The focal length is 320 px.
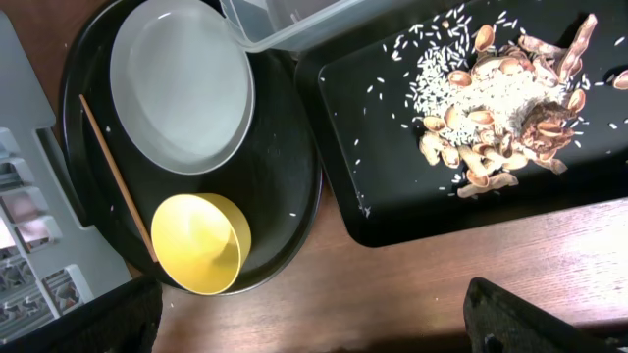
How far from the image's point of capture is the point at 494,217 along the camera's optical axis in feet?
0.90

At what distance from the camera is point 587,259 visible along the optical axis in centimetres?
28.0

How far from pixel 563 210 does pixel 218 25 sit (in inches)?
13.98

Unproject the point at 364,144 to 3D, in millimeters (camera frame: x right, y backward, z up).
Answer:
(53, -314, 30)

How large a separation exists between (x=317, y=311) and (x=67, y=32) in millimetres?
471

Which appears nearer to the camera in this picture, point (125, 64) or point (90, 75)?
point (125, 64)

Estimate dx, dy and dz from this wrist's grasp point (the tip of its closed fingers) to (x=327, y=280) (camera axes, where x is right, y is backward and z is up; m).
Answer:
(0.019, -0.275, -0.088)

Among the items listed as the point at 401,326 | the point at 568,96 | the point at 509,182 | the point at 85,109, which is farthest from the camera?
the point at 85,109

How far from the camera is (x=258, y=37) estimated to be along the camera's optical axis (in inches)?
9.26

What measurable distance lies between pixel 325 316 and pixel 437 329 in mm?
126

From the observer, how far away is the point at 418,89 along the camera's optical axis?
28.6 cm

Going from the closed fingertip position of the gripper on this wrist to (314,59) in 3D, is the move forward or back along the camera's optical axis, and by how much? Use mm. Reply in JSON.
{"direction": "forward", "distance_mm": 195}

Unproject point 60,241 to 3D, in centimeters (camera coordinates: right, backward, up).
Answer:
(-32.4, -40.7, -8.6)

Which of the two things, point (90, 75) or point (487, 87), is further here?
point (90, 75)

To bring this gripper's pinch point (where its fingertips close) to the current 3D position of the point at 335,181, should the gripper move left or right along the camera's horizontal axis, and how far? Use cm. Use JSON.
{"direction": "right", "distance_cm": 2.3}

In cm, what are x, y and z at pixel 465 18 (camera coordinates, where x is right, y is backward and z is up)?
(12.8, -26.2, 13.1)

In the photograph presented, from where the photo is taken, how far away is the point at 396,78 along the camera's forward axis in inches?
11.42

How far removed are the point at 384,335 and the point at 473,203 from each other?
185 mm

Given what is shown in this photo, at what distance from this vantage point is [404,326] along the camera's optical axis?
352 millimetres

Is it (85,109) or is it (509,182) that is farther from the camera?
(85,109)

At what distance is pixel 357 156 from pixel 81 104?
0.36m

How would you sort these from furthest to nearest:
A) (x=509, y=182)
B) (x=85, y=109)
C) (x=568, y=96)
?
(x=85, y=109) → (x=509, y=182) → (x=568, y=96)

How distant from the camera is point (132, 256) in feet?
1.46

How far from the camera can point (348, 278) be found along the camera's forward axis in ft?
1.18

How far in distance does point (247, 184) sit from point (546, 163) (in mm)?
291

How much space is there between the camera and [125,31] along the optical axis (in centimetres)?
34.6

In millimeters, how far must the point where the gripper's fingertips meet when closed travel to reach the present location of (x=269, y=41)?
176
